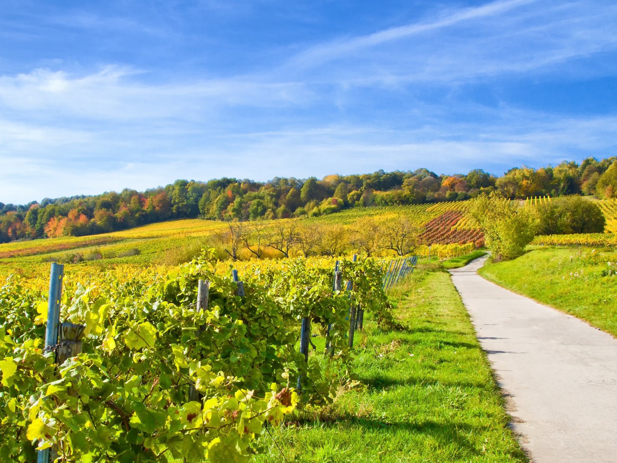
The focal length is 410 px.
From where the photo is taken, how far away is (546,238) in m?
49.2

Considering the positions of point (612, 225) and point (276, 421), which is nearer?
point (276, 421)

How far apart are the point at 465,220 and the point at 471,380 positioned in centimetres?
7103

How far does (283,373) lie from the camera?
2965 millimetres

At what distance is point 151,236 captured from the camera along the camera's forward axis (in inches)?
2908

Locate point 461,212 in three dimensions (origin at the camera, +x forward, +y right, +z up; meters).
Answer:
(79.62, 30.02, 3.74)

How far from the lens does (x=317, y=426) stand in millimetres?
4094

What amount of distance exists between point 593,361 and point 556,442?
3404 millimetres

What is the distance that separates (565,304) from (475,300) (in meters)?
2.87

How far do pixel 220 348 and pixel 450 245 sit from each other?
5349 centimetres

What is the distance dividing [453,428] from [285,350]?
6.35ft

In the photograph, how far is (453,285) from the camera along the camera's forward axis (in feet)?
62.6

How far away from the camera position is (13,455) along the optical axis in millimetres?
1823

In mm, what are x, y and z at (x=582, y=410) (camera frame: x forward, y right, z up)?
(4668, 3153, -2050)

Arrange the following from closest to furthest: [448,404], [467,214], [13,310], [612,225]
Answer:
[13,310] → [448,404] → [612,225] → [467,214]

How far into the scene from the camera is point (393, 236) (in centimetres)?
4912

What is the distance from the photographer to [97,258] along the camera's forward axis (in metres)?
52.3

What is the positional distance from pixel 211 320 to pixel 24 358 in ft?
3.93

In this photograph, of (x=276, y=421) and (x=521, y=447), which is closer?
(x=276, y=421)

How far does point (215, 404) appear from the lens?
166 centimetres

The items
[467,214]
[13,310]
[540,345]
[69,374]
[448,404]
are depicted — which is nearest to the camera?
[69,374]

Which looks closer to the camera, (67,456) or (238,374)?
(67,456)

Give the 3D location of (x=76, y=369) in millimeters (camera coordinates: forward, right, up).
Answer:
(1699, -969, -578)
